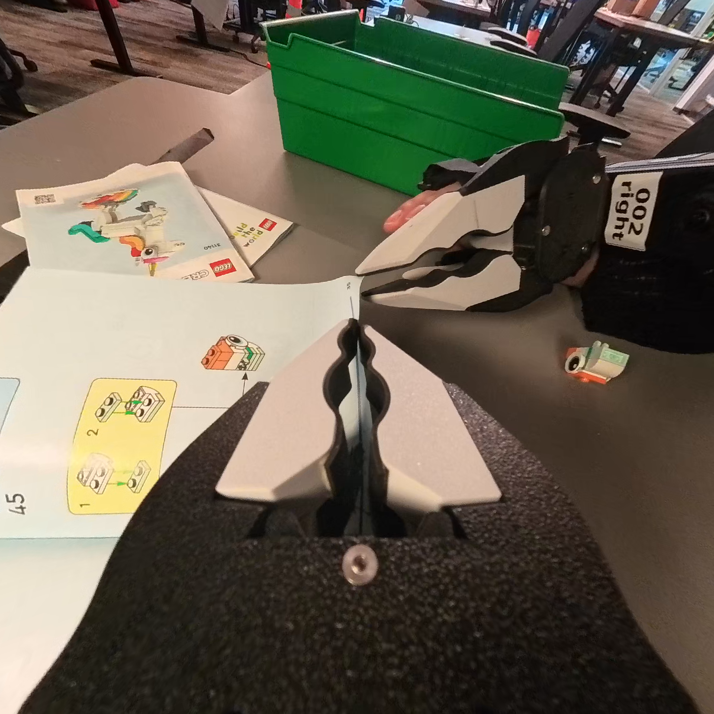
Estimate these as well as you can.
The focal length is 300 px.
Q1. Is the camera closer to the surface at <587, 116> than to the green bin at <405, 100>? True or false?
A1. False

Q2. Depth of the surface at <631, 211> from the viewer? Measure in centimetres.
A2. I'd say 16.9 centimetres.

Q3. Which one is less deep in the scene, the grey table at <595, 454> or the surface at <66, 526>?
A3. It's the surface at <66, 526>.

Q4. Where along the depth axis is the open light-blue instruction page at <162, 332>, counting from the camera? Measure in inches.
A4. Depth: 7.1 inches.

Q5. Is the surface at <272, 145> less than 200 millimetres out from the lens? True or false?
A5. False

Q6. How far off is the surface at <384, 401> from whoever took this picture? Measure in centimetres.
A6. Roughly 9.5 centimetres.

